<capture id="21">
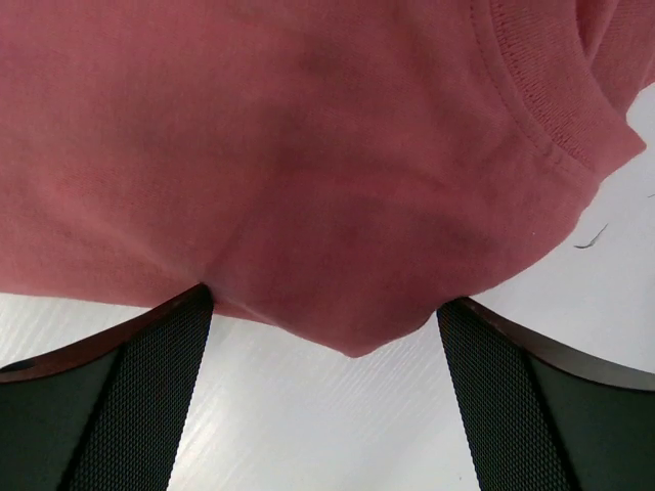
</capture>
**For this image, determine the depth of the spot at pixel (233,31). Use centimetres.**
Approx. 11.4 centimeters.

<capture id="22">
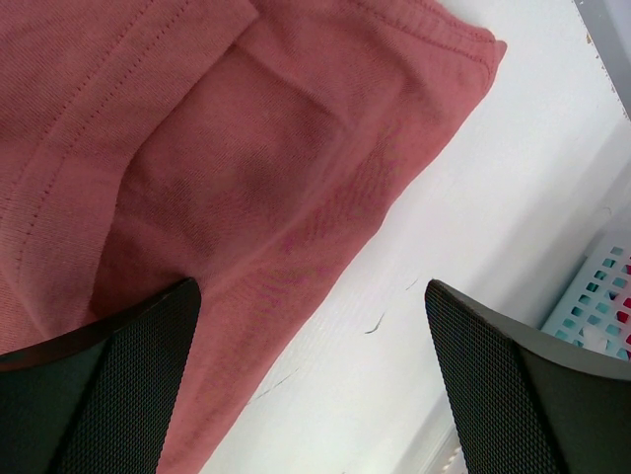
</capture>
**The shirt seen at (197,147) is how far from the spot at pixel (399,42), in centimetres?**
Approx. 8.6 centimeters.

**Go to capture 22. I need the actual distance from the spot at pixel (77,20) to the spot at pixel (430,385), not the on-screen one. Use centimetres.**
Approx. 27.5 centimeters.

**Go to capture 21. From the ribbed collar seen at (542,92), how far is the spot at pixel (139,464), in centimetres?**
Approx. 15.4 centimeters.

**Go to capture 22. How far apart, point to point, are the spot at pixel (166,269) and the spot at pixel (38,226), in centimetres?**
Approx. 4.1 centimeters.

